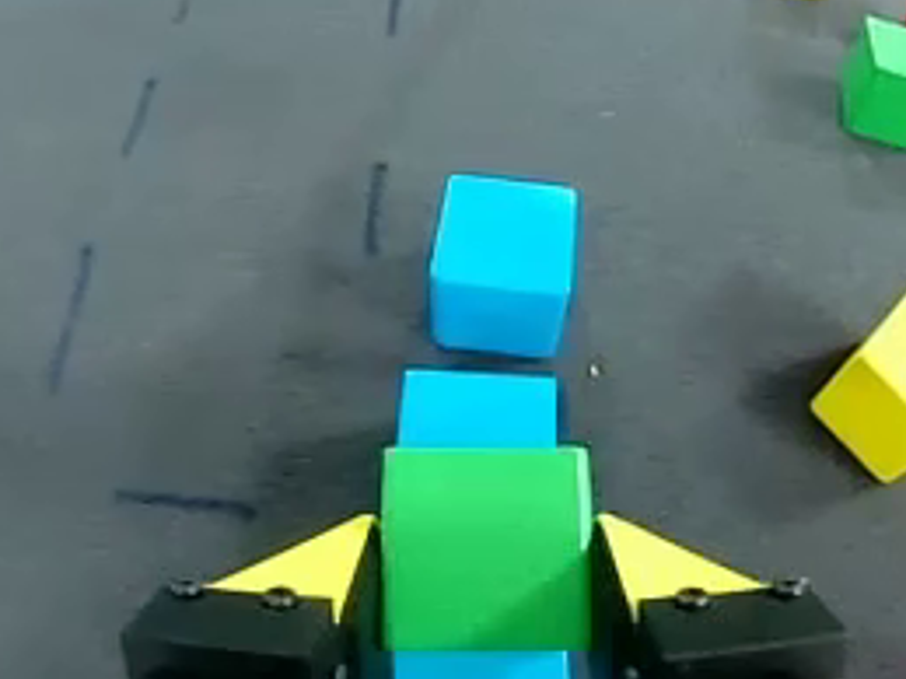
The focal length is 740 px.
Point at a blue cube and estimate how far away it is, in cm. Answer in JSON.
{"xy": [501, 274], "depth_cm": 15.9}
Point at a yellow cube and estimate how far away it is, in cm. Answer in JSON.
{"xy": [897, 404], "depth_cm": 14.4}
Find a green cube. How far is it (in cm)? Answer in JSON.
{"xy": [487, 530], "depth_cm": 9.8}
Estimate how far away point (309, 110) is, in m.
0.227
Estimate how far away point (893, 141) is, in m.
0.224
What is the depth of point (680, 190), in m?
0.212
